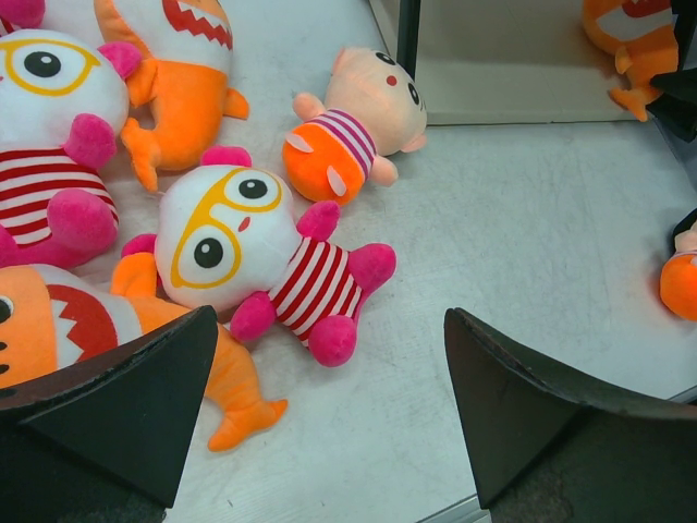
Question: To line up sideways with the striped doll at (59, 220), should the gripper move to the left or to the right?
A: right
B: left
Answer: B

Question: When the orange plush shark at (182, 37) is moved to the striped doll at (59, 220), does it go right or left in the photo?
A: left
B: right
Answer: A

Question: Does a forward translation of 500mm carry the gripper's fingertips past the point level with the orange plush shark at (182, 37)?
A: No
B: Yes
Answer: B

